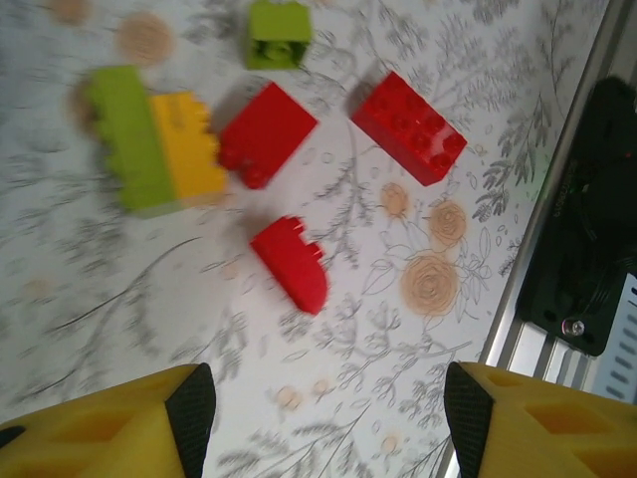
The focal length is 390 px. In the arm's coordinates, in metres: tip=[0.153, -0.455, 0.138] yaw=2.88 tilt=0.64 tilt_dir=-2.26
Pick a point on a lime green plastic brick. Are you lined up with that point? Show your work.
Lime green plastic brick: pixel (280, 27)
Going straight down, the gripper lands at: (262, 332)
Error right in the picture: about 0.004 m
Error up in the picture: about 0.152 m
Picture right, in the arm's axes = (cos(yaw), sin(yaw)) = (cos(2.88), sin(2.88)) = (-0.966, 0.259)
Picture up, in the arm's axes = (-sin(yaw), cos(yaw)) = (-0.259, -0.966)
Move = error right * picture right + error up * picture up = 0.004 * (-0.966, 0.259) + 0.152 * (-0.259, -0.966) = (-0.043, -0.146) m
Target = tip + move = (0.153, -0.455) + (-0.043, -0.146) = (0.110, -0.601) m
Distance to move = sqrt((-0.043)^2 + (-0.146)^2) = 0.152 m
Lined up (within 0.02 m)? 0.152 >= 0.02, so no
